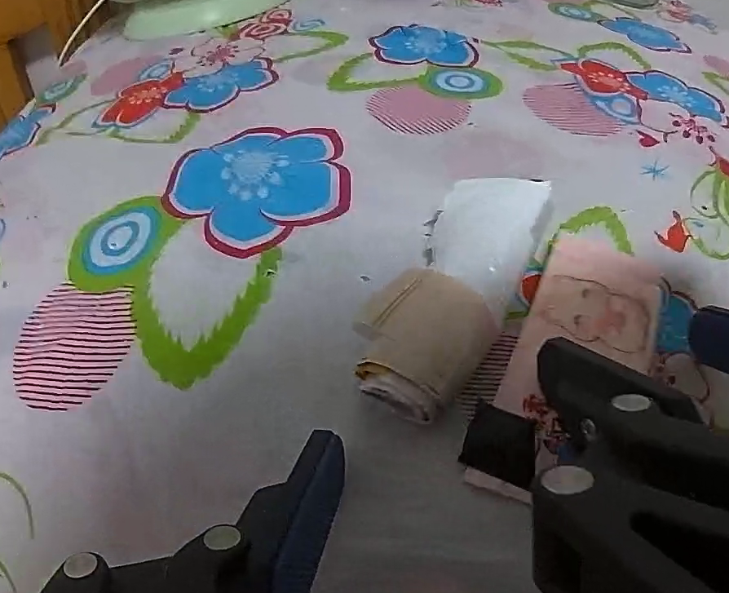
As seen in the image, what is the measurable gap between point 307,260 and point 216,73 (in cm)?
19.4

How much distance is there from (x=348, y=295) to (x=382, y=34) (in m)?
0.246

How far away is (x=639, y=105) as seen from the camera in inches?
9.79

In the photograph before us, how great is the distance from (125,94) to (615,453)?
0.341 meters

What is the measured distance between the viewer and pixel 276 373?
0.477 feet

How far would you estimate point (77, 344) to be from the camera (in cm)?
15.7

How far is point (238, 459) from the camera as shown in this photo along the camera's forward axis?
0.420 ft

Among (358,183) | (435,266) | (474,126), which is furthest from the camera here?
(474,126)

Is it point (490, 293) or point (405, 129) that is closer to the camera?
point (490, 293)

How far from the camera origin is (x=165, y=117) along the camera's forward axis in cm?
25.8

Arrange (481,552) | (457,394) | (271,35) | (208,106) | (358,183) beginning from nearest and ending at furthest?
(481,552) → (457,394) → (358,183) → (208,106) → (271,35)

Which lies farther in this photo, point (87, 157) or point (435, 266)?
point (87, 157)

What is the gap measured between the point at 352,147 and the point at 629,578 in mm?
207

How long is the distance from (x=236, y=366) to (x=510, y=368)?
80 millimetres

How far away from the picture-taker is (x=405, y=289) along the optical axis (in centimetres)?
14.3

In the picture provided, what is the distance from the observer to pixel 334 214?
7.46 inches

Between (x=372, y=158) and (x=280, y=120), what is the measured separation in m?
0.063

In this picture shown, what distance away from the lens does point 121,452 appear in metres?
0.130

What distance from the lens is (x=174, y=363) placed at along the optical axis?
15.0 cm

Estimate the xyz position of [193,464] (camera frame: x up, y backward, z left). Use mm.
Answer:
(-45, -127, 48)

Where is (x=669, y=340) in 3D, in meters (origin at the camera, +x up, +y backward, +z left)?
(-0.014, -0.141, -0.099)

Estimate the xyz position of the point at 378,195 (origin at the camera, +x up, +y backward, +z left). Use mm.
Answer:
(40, -196, -5)

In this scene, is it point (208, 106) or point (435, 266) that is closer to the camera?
point (435, 266)
